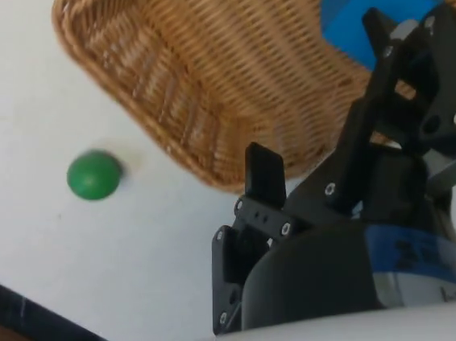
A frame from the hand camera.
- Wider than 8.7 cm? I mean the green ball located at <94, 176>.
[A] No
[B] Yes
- [A] No
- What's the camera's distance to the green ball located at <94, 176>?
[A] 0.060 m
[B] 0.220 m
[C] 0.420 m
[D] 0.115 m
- [C] 0.420 m
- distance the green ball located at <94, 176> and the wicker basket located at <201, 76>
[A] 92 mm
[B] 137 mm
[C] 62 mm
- [B] 137 mm
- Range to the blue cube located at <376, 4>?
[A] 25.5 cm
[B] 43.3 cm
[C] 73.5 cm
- [A] 25.5 cm
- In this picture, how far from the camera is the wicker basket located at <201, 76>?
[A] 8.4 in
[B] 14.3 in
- [B] 14.3 in
